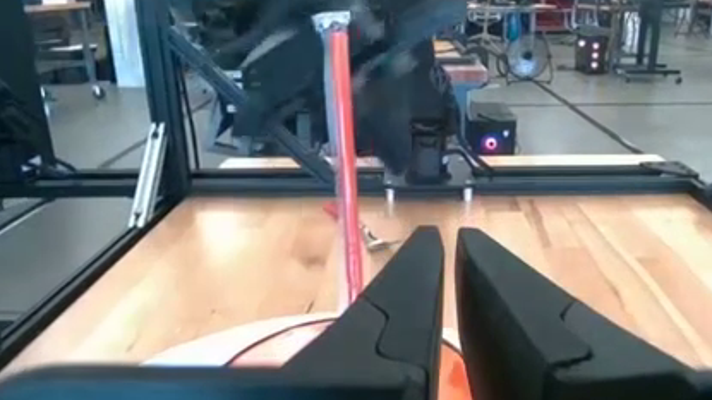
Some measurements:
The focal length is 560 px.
<question>Looking at this photo, what's the depth of point (338,258)? Tell me briefly.</question>
<answer>Roughly 61.0 cm from the viewpoint.</answer>
<question>Can you tell if point (40,333) is closer to the camera than point (687,148)?</question>
<answer>yes</answer>
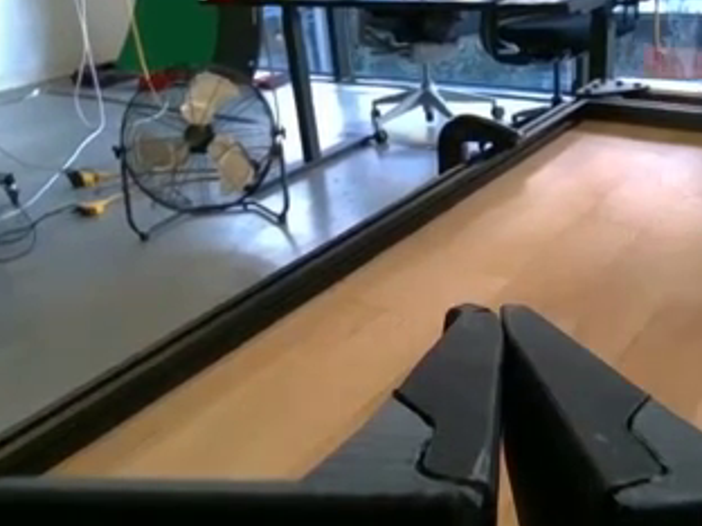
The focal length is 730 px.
<question>Looking at this photo, what's the depth of point (201,86)? Tell me briefly.</question>
<answer>Roughly 269.2 cm from the viewpoint.</answer>
<question>Can you tell if point (75,338) is closer to the camera than point (41,162)?</question>
<answer>yes</answer>
